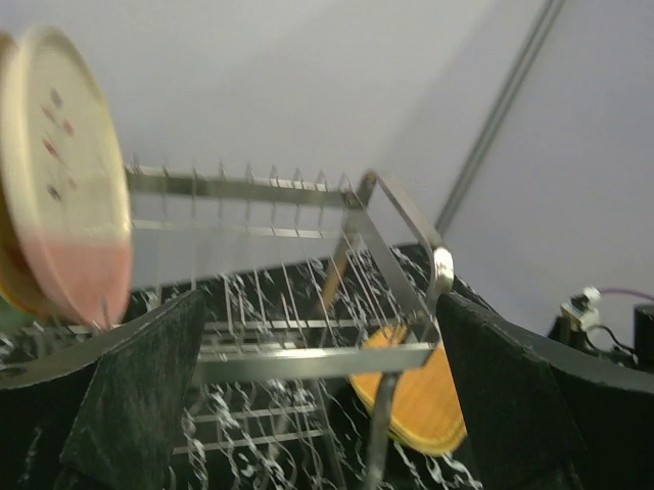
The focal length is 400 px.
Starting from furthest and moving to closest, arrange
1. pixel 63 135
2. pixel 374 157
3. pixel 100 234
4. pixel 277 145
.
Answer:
pixel 374 157, pixel 277 145, pixel 100 234, pixel 63 135

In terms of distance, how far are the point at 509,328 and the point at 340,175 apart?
758 millimetres

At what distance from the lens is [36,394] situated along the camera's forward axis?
61 mm

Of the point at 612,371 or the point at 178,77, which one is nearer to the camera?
the point at 612,371

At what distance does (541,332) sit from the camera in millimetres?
943

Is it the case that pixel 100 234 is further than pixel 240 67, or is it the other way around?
pixel 240 67

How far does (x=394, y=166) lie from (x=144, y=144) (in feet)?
1.759

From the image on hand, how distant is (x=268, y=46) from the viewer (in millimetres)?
589

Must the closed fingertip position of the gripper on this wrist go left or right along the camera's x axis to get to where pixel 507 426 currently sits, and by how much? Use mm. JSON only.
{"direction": "right", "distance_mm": 44}

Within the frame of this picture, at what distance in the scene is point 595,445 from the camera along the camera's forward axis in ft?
0.208

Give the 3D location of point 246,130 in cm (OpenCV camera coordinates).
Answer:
(-13.5, -19.7, 65.9)

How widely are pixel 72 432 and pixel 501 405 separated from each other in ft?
0.301

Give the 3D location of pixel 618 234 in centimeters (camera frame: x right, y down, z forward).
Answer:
(57.8, -2.9, 78.4)

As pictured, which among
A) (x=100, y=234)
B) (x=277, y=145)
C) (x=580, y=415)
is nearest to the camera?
(x=580, y=415)

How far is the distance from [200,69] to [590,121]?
75.1 centimetres

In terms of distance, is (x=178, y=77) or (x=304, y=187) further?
(x=178, y=77)

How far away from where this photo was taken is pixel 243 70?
0.594 meters

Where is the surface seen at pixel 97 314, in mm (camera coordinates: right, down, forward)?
(-159, 46, 273)

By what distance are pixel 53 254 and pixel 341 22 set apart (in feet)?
1.878

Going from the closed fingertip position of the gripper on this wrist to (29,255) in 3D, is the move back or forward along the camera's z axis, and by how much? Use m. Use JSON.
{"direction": "forward", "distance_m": 0.056}

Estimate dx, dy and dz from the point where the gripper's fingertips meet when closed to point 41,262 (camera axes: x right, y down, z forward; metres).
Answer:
(-0.151, -0.012, 0.060)

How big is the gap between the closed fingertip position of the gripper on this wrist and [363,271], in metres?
0.843

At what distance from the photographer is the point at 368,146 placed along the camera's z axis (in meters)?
0.828

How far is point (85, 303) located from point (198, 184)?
0.714ft

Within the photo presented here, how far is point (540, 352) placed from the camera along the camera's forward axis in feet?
0.283

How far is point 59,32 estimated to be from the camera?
260 mm

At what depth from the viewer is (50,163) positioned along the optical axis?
23.5 centimetres
